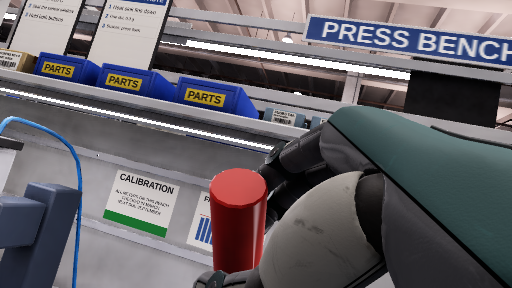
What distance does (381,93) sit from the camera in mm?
15151

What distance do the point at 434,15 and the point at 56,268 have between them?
10.512 meters

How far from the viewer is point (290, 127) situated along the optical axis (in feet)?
1.722

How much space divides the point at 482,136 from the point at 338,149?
30.89 inches

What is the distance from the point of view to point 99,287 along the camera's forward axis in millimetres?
829

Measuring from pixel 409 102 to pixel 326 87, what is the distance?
51.821 feet

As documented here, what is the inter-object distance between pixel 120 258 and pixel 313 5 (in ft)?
33.648

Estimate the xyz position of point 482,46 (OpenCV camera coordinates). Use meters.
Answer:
(0.536, -0.231, 0.760)

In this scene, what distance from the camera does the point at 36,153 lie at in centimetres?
94.4

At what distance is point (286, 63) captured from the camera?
13099 millimetres

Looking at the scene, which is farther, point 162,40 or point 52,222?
point 162,40

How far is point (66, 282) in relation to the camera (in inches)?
33.42

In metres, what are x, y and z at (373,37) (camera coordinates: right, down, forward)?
(0.298, -0.270, 0.815)

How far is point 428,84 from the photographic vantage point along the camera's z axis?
0.900 metres

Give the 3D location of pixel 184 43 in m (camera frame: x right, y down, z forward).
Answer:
(-0.240, -0.337, 1.077)

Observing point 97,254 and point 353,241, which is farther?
point 97,254

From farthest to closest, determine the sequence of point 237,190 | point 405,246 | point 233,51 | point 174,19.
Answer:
point 174,19
point 233,51
point 237,190
point 405,246

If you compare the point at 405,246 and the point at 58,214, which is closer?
the point at 405,246

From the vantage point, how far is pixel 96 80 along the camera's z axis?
2.283 ft

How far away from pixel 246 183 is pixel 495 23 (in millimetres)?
10560

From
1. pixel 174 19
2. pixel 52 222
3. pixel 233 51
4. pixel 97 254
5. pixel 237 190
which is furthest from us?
pixel 174 19

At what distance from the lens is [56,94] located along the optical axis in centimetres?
66.4

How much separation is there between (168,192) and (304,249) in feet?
2.623
